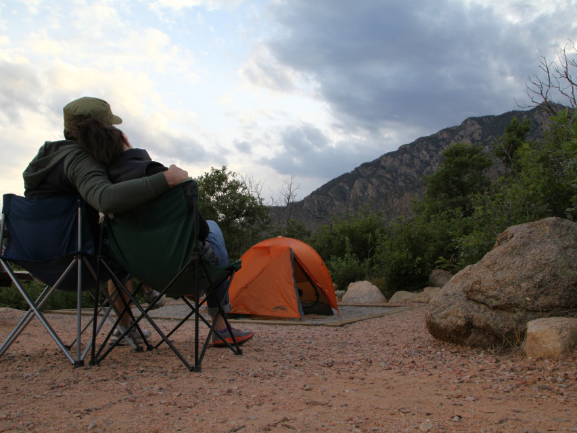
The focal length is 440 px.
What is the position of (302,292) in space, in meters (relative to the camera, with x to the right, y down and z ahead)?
(0.25, 1.33, 7.59)

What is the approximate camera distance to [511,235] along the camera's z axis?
3.67m

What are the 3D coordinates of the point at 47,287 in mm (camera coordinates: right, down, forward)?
(-1686, 500, 3036)

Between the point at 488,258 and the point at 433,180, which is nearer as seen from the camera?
the point at 488,258

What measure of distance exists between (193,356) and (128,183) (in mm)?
1265

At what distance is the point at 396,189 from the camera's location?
3188cm

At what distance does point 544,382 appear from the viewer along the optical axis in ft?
7.32

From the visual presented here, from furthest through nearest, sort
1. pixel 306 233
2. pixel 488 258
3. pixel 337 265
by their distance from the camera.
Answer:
pixel 306 233 → pixel 337 265 → pixel 488 258

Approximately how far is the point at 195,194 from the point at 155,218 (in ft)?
0.98

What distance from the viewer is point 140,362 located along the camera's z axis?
105 inches

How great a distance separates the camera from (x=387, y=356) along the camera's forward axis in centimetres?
320

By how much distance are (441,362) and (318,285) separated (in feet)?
12.9

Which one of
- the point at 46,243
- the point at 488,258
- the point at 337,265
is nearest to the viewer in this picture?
the point at 46,243

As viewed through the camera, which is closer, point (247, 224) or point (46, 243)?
point (46, 243)

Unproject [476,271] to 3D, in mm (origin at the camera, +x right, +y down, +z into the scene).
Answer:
(1466, 430, 3413)

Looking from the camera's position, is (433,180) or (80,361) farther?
(433,180)

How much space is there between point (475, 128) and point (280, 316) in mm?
32949

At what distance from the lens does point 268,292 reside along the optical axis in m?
6.50

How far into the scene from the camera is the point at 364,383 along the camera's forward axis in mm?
2364

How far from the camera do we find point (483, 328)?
10.4 ft

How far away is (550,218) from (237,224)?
10.3 meters

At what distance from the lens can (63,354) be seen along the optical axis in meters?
2.95

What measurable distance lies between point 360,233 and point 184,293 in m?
10.3
